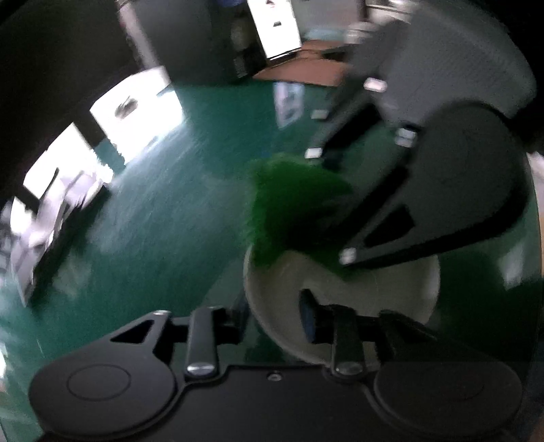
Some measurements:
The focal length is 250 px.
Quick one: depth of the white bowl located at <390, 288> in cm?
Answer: 15.0
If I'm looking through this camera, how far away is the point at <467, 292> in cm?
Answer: 15.4
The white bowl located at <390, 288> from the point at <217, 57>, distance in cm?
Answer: 41.3
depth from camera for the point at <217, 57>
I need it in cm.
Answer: 33.2
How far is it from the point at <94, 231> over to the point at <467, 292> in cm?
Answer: 39.3
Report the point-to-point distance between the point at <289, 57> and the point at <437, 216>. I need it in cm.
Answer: 46.1
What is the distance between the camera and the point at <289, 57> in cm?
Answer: 39.0
